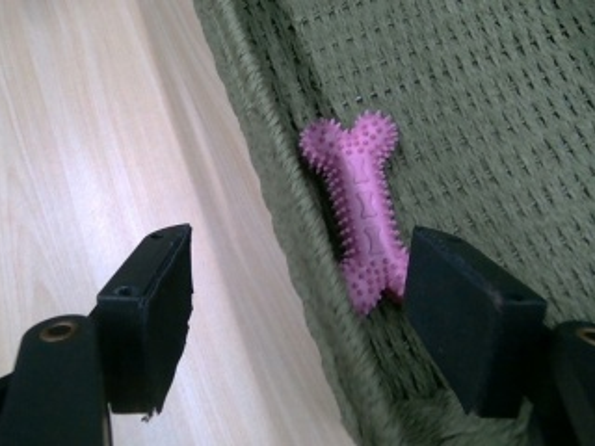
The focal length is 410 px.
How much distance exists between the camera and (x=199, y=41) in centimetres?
29.0

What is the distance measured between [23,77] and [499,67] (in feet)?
1.113

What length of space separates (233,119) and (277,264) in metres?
0.104

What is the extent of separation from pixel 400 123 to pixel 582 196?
0.386ft

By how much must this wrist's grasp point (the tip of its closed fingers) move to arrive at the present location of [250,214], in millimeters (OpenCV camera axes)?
(-29, -12, 147)

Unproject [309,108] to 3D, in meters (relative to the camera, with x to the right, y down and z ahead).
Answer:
(0.007, -0.077, 0.274)

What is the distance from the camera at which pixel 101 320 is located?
0.217ft

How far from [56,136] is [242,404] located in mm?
221

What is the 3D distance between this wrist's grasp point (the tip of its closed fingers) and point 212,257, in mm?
151

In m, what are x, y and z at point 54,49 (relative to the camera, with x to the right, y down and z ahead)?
(-0.184, -0.132, 0.288)

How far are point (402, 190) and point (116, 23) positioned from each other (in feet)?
0.800

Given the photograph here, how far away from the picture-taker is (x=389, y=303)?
0.244m

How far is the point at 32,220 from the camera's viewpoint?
0.841 feet

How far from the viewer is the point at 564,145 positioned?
0.271 metres

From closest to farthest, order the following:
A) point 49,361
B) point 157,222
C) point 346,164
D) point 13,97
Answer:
point 49,361 → point 346,164 → point 157,222 → point 13,97

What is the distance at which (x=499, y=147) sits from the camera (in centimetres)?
27.0

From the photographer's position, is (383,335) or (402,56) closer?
(383,335)

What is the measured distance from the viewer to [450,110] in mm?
276

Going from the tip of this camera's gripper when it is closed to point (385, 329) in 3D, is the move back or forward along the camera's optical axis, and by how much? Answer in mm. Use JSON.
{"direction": "forward", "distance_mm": 129}

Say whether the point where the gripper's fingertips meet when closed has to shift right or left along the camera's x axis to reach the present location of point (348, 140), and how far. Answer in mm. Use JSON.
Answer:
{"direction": "right", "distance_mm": 31}

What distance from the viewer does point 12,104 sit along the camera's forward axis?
0.276 meters

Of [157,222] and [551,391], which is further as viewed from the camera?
[157,222]

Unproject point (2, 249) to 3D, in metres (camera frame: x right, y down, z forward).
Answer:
(-0.197, 0.018, 0.251)

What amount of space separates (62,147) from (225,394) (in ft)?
0.658

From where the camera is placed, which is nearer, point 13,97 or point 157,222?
point 157,222

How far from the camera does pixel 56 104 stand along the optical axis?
0.909ft

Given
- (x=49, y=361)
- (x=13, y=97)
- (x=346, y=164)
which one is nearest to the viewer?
(x=49, y=361)
